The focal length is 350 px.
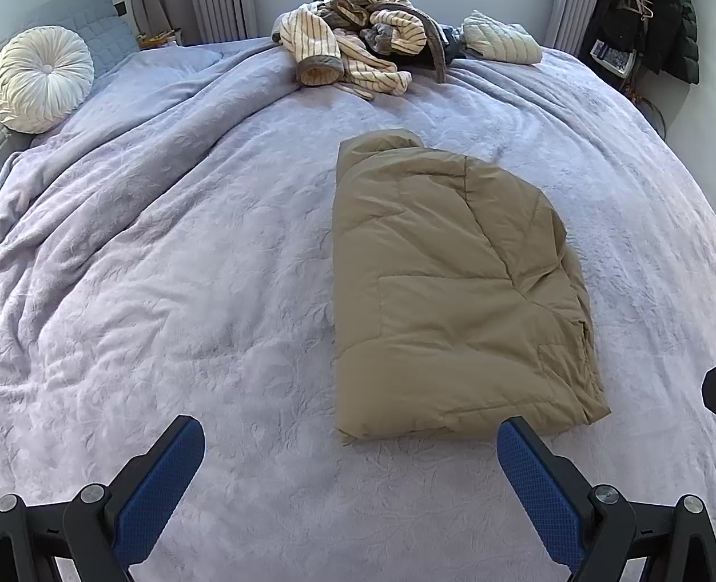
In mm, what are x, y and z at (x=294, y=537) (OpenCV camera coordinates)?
(-58, 224, 264)

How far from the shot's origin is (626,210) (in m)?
0.539

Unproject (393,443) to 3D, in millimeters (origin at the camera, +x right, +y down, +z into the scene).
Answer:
(35, 144, 314)

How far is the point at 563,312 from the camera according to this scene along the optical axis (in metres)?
0.299

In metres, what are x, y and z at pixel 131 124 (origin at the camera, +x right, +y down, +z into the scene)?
(-0.523, -0.403, 0.641)

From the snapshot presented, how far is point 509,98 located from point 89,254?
3.179 ft

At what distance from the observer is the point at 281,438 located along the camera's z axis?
1.071ft

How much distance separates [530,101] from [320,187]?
0.642 meters

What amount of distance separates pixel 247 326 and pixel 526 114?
2.540 feet

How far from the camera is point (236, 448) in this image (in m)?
0.322

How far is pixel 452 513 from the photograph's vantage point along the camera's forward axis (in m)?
0.270

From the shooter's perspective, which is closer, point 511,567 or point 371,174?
point 511,567

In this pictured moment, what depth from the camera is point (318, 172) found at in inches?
22.67

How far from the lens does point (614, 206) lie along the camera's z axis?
0.541 meters

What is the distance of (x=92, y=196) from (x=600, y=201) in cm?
91.9

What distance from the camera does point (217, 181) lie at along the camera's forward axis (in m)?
0.566

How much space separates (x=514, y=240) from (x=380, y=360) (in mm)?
177

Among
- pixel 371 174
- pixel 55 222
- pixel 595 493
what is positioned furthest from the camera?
pixel 55 222

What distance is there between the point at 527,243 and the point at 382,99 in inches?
22.21

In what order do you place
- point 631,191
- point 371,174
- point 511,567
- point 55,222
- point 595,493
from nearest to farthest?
1. point 595,493
2. point 511,567
3. point 371,174
4. point 55,222
5. point 631,191

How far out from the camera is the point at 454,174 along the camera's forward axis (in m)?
0.351

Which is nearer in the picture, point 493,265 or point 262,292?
point 493,265

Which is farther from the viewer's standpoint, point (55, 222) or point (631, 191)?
point (631, 191)
